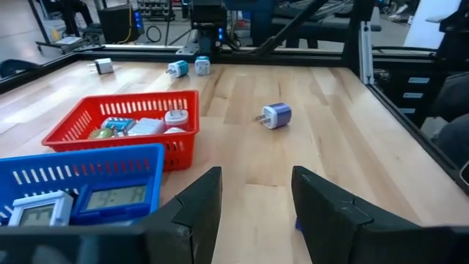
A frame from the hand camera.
In the plane perpendicular to the gripper's axis, the tool must move to align with the clock at (41, 210) by 0.156 m to the left and 0.058 m down.
From the end effector fingertips to the red basket at (137, 105) it is 0.272 m.
Depth-wise, along the approach, the blue tray at (38, 174) lies in front of the fingers by 0.092 m.
Along where the gripper points, the separation between its tips and the clock at (41, 210) is 0.048 m.
The sideways correction needed to align the end effector with the blue tray at (38, 174) is 0.192 m to the left.
